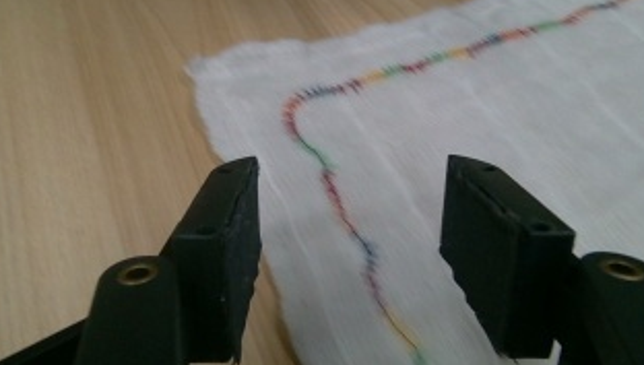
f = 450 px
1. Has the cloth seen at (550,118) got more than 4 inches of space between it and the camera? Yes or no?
Yes
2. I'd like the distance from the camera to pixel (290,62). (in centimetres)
18.0 centimetres, roughly.
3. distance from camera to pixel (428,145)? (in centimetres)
About 16.8 centimetres from the camera.
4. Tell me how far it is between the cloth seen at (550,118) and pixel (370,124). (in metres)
I get 0.075 metres.
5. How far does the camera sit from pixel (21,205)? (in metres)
Looks like 0.139 metres.
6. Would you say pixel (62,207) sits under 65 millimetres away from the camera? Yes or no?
No
